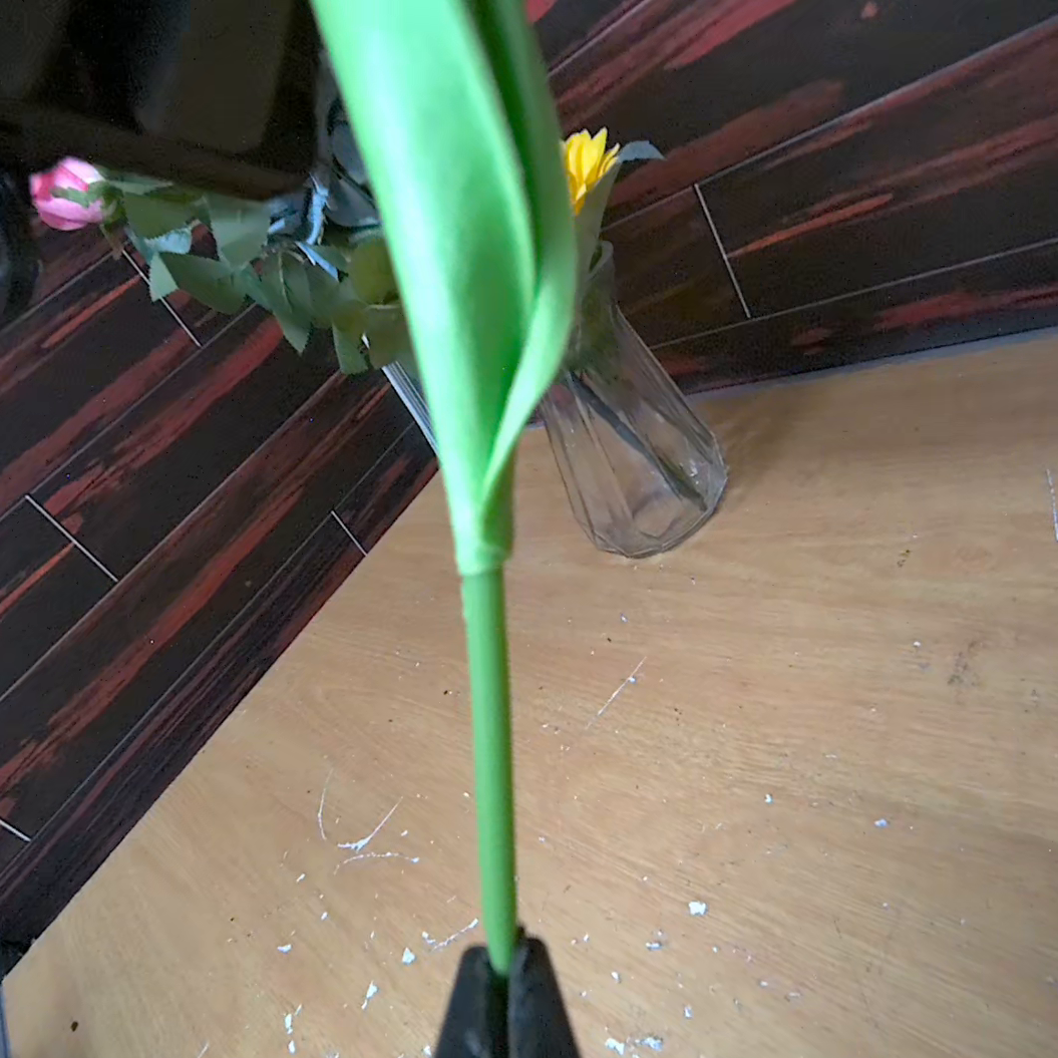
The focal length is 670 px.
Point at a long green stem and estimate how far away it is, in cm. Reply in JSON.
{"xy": [481, 587], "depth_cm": 7.3}
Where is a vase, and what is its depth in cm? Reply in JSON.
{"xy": [642, 461], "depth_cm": 45.0}
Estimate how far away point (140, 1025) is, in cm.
44.2
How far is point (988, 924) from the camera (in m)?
0.234
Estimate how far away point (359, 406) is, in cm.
84.5
